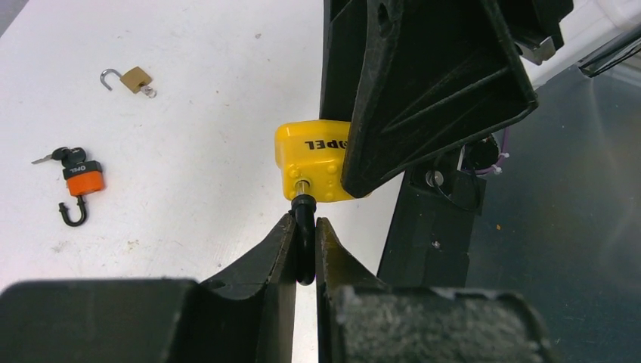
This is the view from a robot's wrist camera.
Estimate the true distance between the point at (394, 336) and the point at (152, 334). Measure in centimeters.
2.2

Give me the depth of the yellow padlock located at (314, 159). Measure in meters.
0.147

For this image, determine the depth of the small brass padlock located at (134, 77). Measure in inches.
20.7

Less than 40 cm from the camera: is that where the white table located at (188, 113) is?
no

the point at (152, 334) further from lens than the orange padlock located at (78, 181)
no

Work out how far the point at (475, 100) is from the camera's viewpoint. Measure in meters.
0.119

